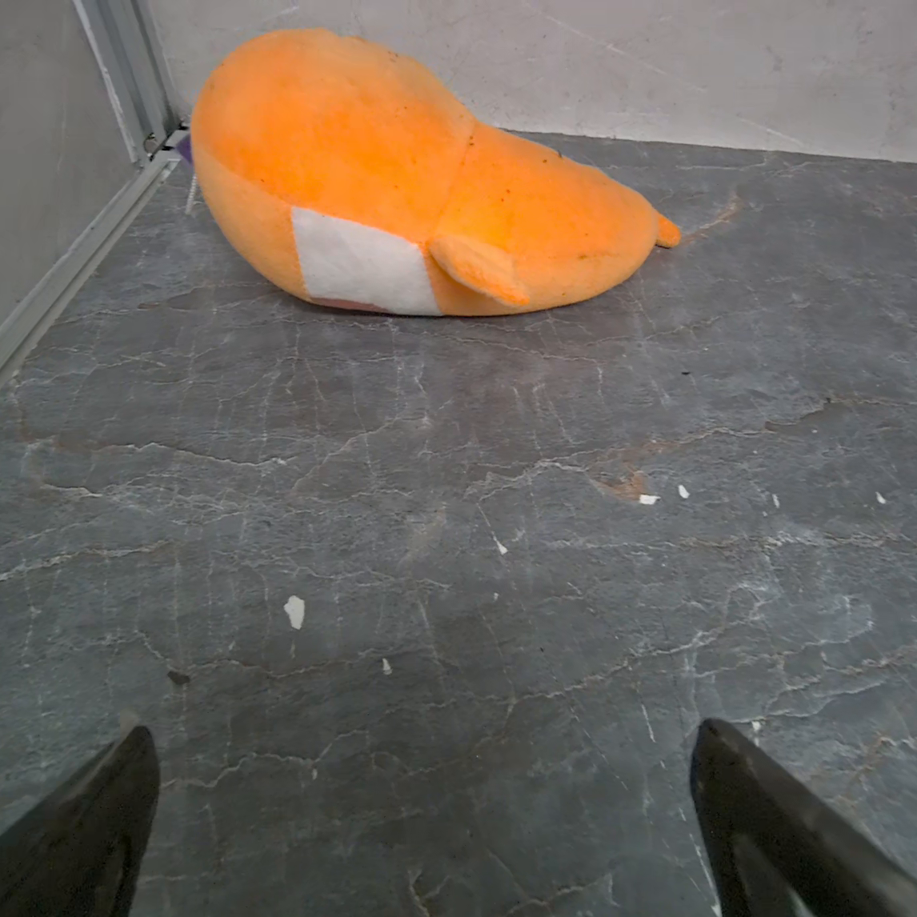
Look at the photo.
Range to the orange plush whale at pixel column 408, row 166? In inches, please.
7.7 in.
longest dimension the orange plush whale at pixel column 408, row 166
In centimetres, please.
16.4 cm.
